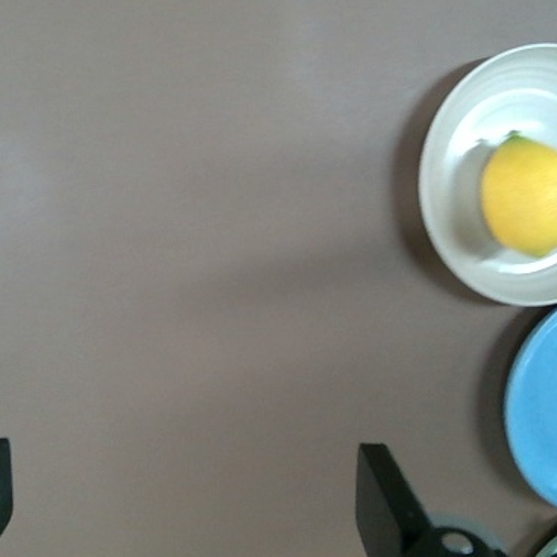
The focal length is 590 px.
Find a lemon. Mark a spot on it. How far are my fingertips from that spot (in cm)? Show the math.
Where the fingertips would meet: at (184, 471), depth ≈ 16.4 cm
Lemon: at (531, 193), depth ≈ 40.9 cm
Forward = object depth − fingertip depth = 40.9 − 16.4 = 24.5 cm
Right of the fingertips ≈ 22.7 cm
Down from the fingertips ≈ -10.1 cm
Straight-line distance = √(forward² + right² + down²) = √(24.5² + 22.7² + (-10.1)²) = 34.9 cm
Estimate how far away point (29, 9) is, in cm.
40.1
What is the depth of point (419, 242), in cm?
46.3
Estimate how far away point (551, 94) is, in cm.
45.4
